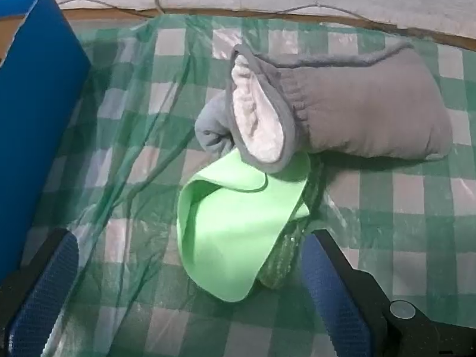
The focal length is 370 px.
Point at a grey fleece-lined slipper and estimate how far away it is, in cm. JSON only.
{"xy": [354, 106], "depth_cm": 23.1}
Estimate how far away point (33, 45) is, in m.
0.283
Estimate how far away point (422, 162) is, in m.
0.277
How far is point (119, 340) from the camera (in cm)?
23.3
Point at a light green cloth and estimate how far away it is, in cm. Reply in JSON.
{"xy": [235, 225], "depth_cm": 25.6}
